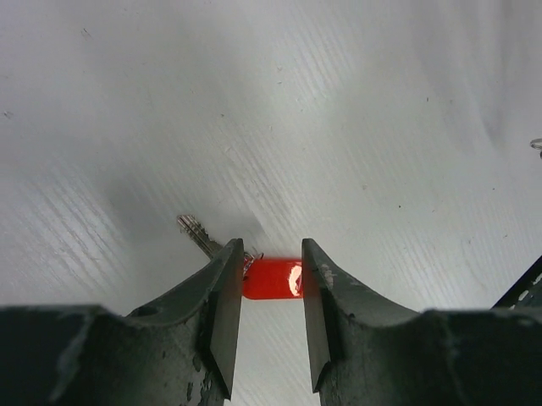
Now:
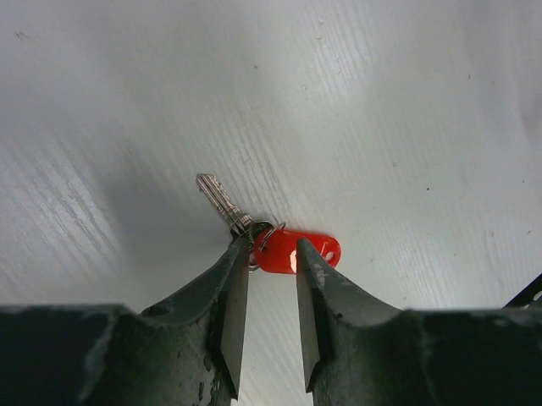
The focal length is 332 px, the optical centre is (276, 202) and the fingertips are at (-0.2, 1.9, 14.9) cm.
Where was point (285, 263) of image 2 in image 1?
[267, 290]
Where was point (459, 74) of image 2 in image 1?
[418, 98]
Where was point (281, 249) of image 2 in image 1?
[262, 277]
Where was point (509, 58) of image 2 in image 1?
[465, 77]
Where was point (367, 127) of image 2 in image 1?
[334, 155]
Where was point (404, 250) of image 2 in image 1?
[383, 267]
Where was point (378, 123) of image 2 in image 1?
[345, 150]
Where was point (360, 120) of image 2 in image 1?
[326, 150]
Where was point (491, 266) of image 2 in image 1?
[472, 271]
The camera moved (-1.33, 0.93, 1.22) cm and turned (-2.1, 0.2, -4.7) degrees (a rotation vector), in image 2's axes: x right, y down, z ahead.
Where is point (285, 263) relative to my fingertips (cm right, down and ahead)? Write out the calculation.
In image 1: (267, 290)
Lens distortion: small
Without the rotation = (267, 290) rotated by (2.1, -0.2, 4.7) degrees = (259, 276)
Disparity in x = 259 - 285 = -26 px
Pixels from centre = 259 - 276 = -17 px
Depth = (focal length · move right - pixels from centre · move ahead) / disparity = (332 · (-1.33) - (-17) · 1.22) / (-26) = (-441.56 - (-20.74)) / (-26) = -420.82 / (-26) = 16.2 cm
Right of the camera = (x - centre x) · depth / focal length = (285 - 276) · 16.2 / 332 = 0.4 cm
Down from the camera = (y - centre y) · depth / focal length = (263 - 202) · 16.2 / 332 = 3.0 cm
From the fingertips = (right, down, depth) - fingertips = (0.4, 3.0, 16.2) - (-0.2, 1.9, 14.9) = (0.6, 1.1, 1.3) cm
Between the fingers? maybe
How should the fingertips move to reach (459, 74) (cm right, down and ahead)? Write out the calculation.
In image 1: (418, 98)
Lens distortion: small
Without the rotation = (418, 98) rotated by (2.1, -0.2, 4.7) degrees = (427, 97)
Disparity in x = 427 - 459 = -32 px
Pixels from centre = 427 - 276 = 151 px
Depth = (focal length · move right - pixels from centre · move ahead) / disparity = (332 · (-1.33) - 151 · 1.22) / (-32) = (-441.56 - 184.22) / (-32) = -625.78 / (-32) = 19.6 cm
Right of the camera ≈ 11.0 cm
Down from the camera ≈ -7.7 cm
From the fingertips = (right, down, depth) - fingertips = (11.0, -7.7, 19.6) - (-0.2, 1.9, 14.9) = (11.2, -9.6, 4.7) cm
Between the fingers? no
